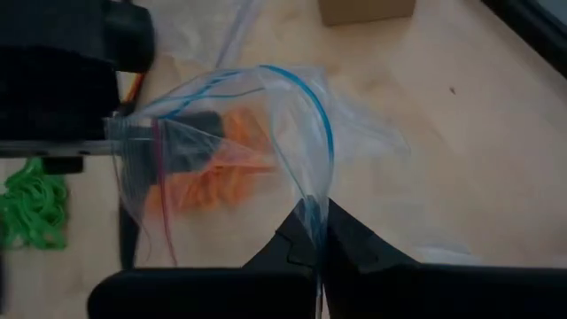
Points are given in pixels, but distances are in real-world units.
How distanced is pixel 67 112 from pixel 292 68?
0.230 meters

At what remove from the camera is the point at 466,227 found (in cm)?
24.2

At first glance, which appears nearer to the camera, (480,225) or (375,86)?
(480,225)

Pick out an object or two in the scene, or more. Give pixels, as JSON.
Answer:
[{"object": "clear plastic zip bag", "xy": [265, 133]}]

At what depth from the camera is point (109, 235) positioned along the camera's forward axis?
0.305m

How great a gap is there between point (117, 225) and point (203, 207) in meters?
0.103

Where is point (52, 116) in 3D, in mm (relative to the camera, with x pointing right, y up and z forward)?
(-121, 23, 148)

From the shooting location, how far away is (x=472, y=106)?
0.274 m

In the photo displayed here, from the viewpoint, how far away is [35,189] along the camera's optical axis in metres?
0.319

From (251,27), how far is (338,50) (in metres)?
0.117

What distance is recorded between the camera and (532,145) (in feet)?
0.829

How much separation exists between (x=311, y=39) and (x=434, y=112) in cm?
16.0

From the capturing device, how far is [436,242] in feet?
0.795

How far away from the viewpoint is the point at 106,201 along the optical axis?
1.046ft

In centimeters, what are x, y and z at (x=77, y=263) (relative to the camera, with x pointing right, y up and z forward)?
(-22.1, -10.9, 30.1)

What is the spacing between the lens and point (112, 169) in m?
0.331

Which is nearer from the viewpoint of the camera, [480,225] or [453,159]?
[480,225]

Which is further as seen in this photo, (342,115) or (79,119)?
(342,115)
